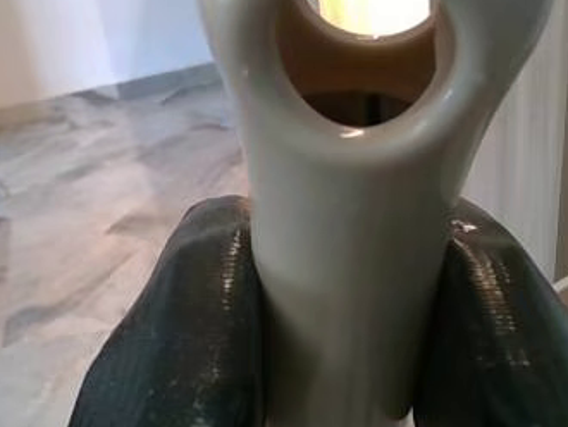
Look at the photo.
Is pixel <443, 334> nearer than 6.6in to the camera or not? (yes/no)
Yes

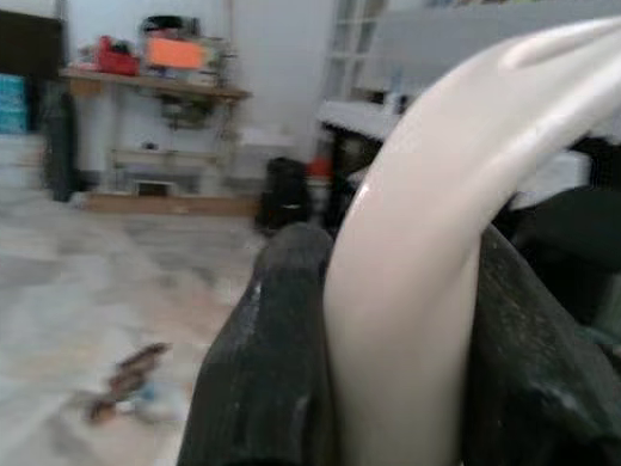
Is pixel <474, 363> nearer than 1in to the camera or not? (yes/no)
No

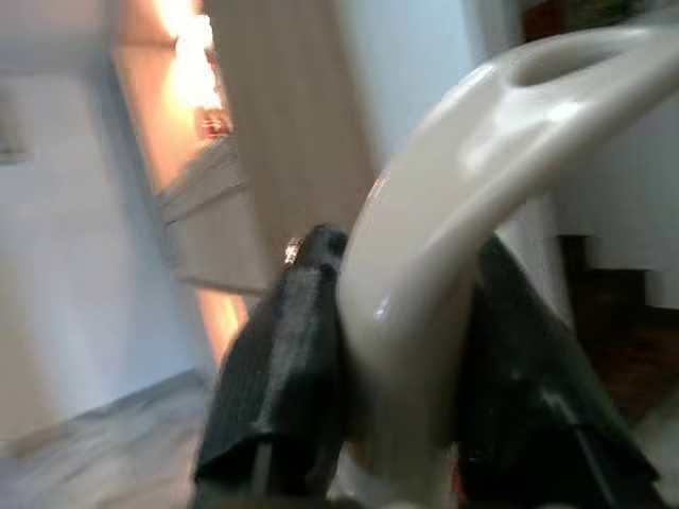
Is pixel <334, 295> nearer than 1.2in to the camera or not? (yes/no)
No

